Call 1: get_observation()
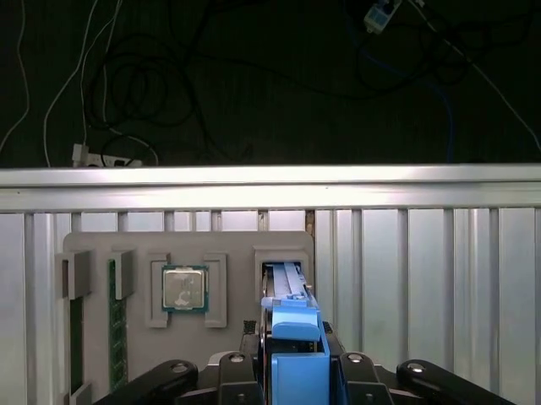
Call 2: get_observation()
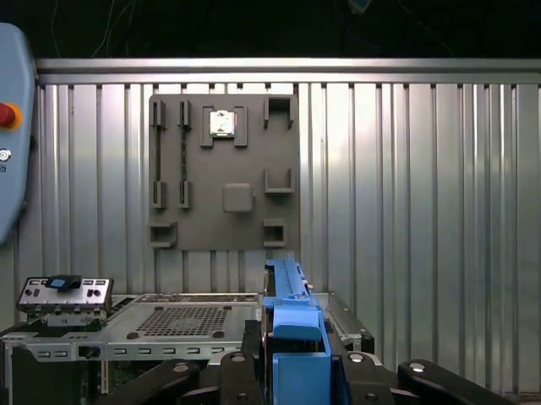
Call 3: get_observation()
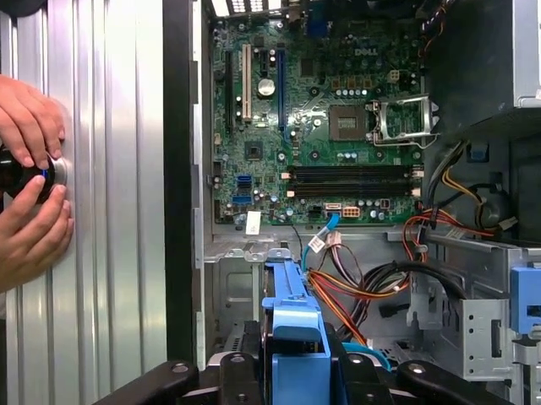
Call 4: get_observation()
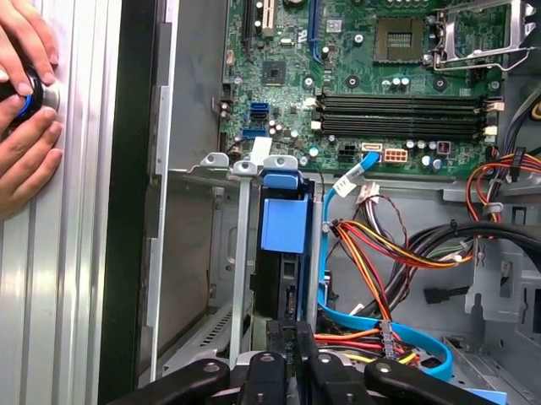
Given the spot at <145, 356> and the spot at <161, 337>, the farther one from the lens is the spot at <161, 337>.
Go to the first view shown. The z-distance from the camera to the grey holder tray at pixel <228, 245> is 27.7 centimetres.
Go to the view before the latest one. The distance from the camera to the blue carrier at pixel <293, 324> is 12.4 centimetres.
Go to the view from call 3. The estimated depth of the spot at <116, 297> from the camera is 41.8 centimetres.
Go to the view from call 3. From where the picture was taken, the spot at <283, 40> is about 39.2 centimetres away.
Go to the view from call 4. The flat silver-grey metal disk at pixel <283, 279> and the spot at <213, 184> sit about 14.6 centimetres from each other.
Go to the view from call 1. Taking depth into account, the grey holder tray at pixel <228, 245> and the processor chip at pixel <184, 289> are 4.9 centimetres apart.
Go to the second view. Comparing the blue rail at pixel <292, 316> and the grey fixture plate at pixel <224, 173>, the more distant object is the grey fixture plate.
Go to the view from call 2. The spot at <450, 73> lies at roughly 47.8 centimetres from the camera.
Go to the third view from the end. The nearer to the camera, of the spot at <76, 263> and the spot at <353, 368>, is the spot at <353, 368>.
